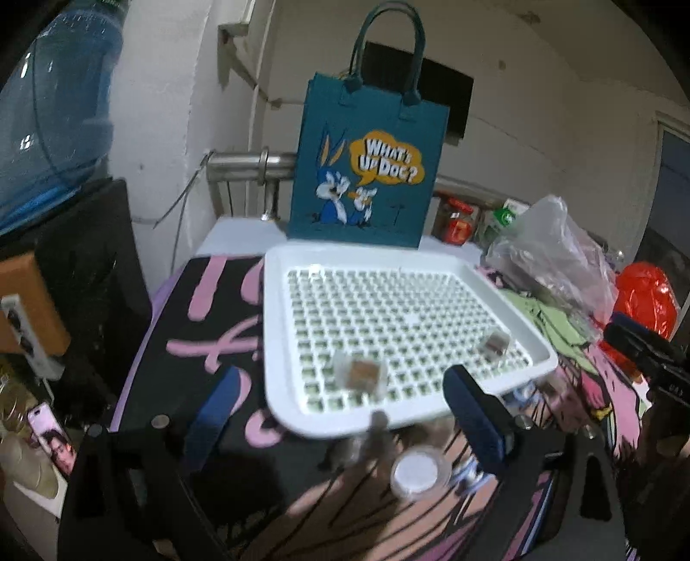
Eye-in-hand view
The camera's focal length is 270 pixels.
the spot at x=521, y=317 depth (from camera)	293 mm
the spot at x=360, y=200 depth (from camera)	461 mm
the spot at x=569, y=295 depth (from camera)	380 mm
the spot at x=503, y=165 depth (from camera)	1627 mm
the spot at x=344, y=241 depth (from camera)	485 mm
the spot at x=213, y=384 depth (from camera)	85 mm
